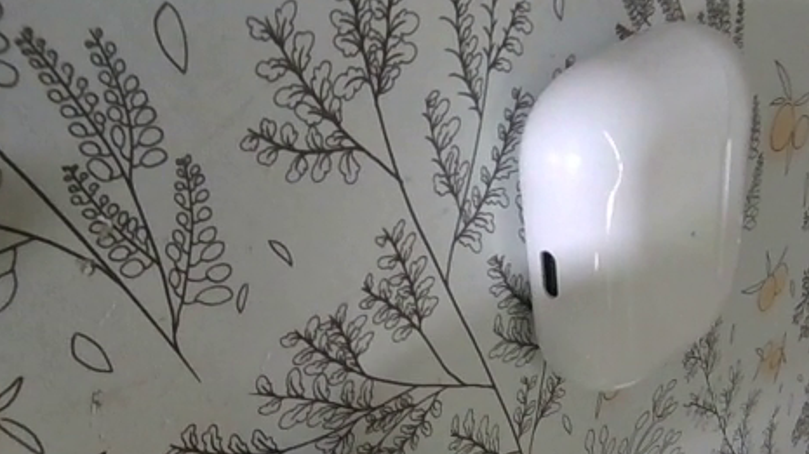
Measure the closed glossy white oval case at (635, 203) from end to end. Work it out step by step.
Actual size ≈ 5.8 cm
Opposite edges: (635, 35), (635, 381)
Size in pixels = 381 − 35 = 346 px
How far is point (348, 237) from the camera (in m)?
0.10
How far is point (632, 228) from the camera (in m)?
0.10
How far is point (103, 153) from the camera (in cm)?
7.3
